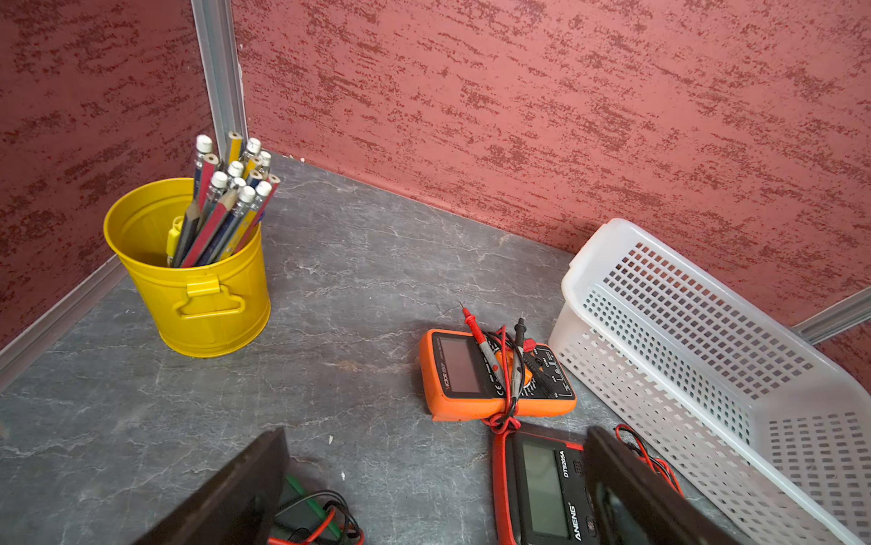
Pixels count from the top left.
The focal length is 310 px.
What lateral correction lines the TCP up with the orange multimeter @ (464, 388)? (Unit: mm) My estimate is 29 mm right.
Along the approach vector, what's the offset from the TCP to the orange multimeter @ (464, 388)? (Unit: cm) Around 14.1 cm forward.
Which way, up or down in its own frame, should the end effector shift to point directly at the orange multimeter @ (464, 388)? The gripper should go down.
